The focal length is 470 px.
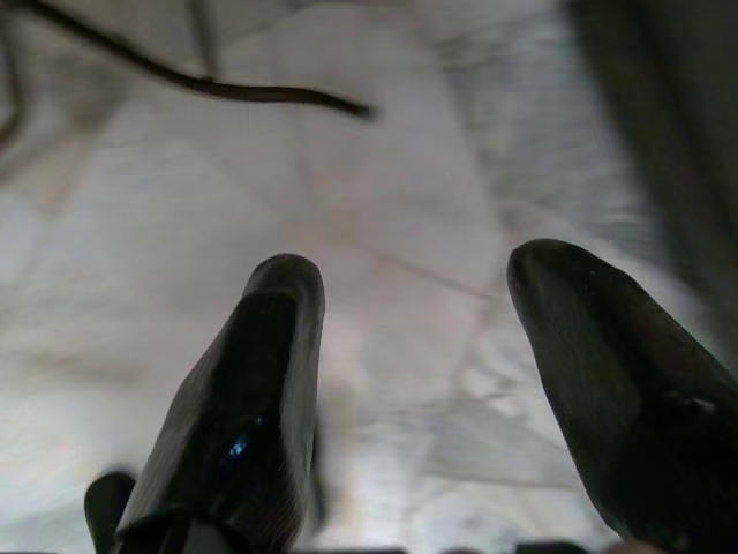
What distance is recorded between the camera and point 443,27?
2.594 ft

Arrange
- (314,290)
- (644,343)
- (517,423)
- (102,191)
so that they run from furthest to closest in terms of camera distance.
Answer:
(102,191), (517,423), (314,290), (644,343)

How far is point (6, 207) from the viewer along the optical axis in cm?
73.4

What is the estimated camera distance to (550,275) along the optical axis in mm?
85

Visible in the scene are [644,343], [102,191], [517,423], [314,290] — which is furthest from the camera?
[102,191]

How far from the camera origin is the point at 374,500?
628mm

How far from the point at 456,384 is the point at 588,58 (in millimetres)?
586

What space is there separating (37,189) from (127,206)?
15.0cm

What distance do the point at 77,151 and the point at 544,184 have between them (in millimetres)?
755

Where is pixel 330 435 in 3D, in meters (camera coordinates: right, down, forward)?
(-0.054, 0.226, 0.642)

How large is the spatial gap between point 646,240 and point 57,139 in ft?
3.174

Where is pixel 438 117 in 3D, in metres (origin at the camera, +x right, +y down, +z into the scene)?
(0.113, -0.254, 0.767)

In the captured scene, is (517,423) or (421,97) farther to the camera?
(421,97)

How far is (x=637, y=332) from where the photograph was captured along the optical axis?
0.065 metres

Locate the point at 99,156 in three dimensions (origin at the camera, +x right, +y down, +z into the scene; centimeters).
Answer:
(-43.5, -18.5, 74.8)

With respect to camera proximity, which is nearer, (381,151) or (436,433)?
(436,433)

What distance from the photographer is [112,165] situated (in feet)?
2.443

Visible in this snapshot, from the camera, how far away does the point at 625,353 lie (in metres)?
0.063

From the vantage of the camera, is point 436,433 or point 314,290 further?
point 436,433

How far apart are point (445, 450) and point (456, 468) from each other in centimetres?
2.6

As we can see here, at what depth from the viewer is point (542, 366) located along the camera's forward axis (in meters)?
0.089

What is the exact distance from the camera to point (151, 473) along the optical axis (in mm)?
63

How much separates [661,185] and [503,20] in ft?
1.243
